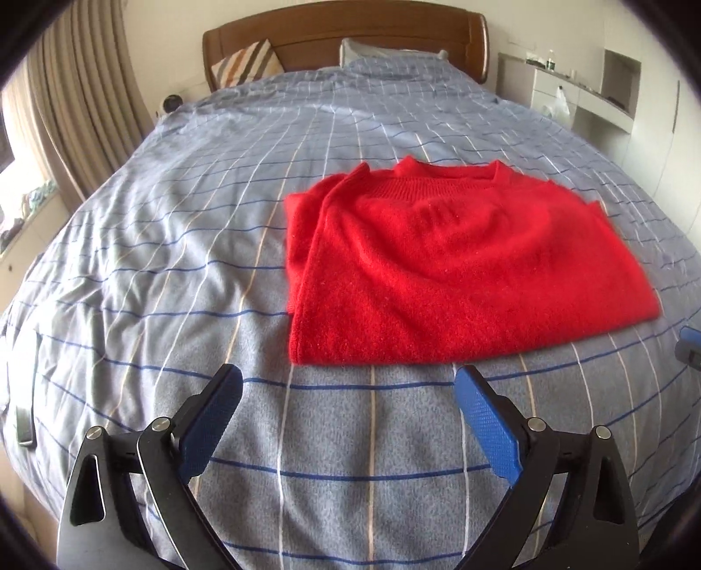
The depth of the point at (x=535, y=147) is 39.2 cm.
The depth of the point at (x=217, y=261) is 21.4 cm.
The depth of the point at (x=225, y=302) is 19.0 cm.
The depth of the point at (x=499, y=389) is 13.1 cm.
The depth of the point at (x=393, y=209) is 22.0 cm.
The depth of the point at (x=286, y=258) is 21.7 cm.
